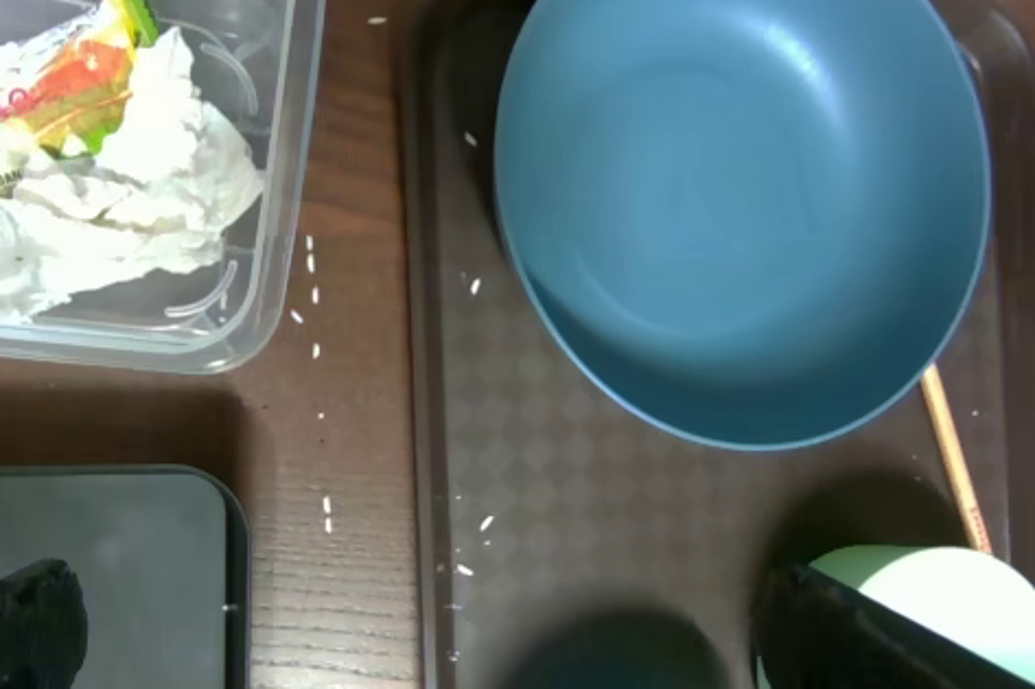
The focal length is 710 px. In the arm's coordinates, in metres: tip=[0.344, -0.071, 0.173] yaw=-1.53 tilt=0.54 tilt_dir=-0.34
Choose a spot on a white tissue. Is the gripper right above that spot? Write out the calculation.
White tissue: pixel (103, 219)
Spot straight below the gripper: (312, 456)
Error right in the picture ≈ -0.069 m
Error up in the picture ≈ 0.079 m
Picture right, in the arm's axes = (cos(yaw), sin(yaw)) = (cos(-1.53), sin(-1.53)) = (0.041, -0.999)
Picture up, in the arm's axes = (-sin(yaw), cos(yaw)) = (0.999, 0.041)
Move = error right × picture right + error up × picture up = -0.069 × (0.041, -0.999) + 0.079 × (0.999, 0.041) = (0.076, 0.072) m
Target = tip + move = (0.344, -0.071) + (0.076, 0.072) = (0.420, 0.001) m
Length of the move = √(0.076² + 0.072²) = 0.105 m
Lined up (within 0.02 m)? 0.105 ≥ 0.02, so no
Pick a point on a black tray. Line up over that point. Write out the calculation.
Black tray: pixel (644, 521)
Spot straight below the gripper: (312, 456)
Error right in the picture ≈ 0.138 m
Error up in the picture ≈ -0.028 m
Picture right, in the arm's axes = (cos(yaw), sin(yaw)) = (cos(-1.53), sin(-1.53)) = (0.041, -0.999)
Picture up, in the arm's axes = (-sin(yaw), cos(yaw)) = (0.999, 0.041)
Move = error right × picture right + error up × picture up = 0.138 × (0.041, -0.999) + (-0.028) × (0.999, 0.041) = (-0.022, -0.139) m
Target = tip + move = (0.344, -0.071) + (-0.022, -0.139) = (0.322, -0.210) m
Length of the move = √((-0.022)² + (-0.139)²) = 0.141 m
Lined up to begin with (within 0.02 m)? 0.141 ≥ 0.02, so no
